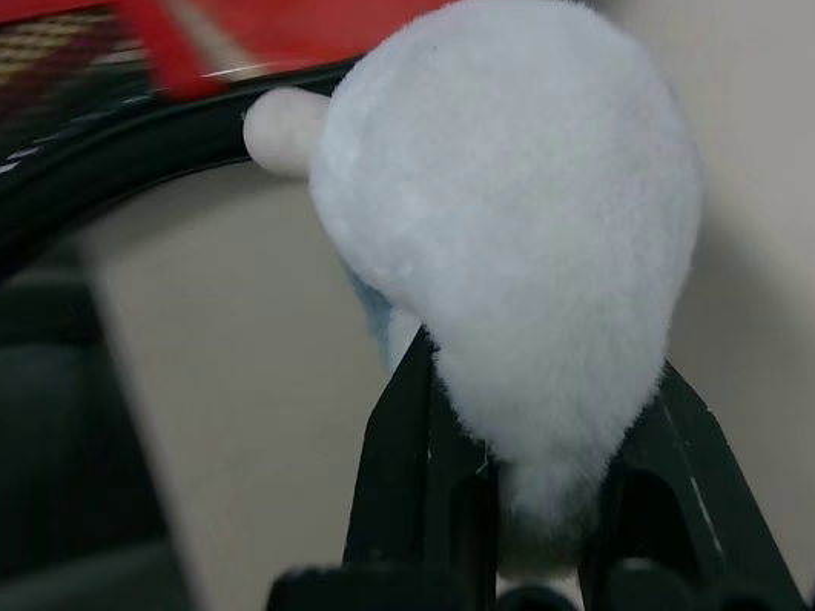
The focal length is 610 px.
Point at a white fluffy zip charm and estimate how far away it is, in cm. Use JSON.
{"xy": [507, 220], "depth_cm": 6.2}
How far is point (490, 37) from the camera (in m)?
0.073
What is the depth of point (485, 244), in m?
0.063
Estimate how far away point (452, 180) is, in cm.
6.6
